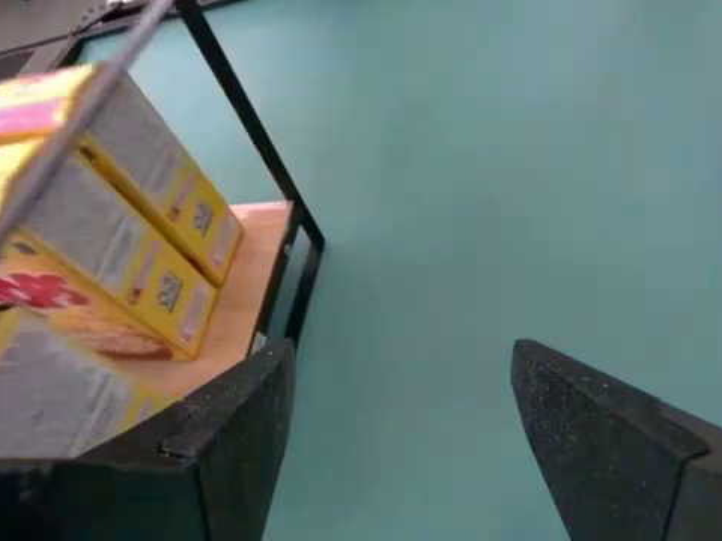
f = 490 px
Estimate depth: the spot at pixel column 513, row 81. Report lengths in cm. About 38.4 centimetres
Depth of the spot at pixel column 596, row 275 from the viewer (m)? About 0.270 metres
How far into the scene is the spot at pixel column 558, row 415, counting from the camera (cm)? About 8.5 centimetres
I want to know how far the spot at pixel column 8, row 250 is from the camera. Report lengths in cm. About 18.0 centimetres
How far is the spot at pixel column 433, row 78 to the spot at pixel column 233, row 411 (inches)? About 15.5 inches
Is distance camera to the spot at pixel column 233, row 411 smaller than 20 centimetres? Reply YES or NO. YES
